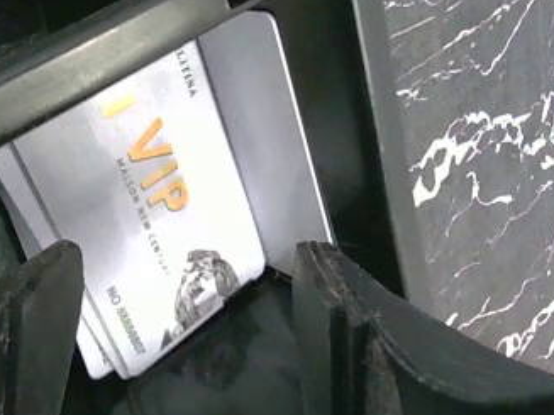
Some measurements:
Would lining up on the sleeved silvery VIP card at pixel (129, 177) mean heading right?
No
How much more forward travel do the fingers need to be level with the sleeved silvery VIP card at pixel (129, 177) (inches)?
1.0 inches
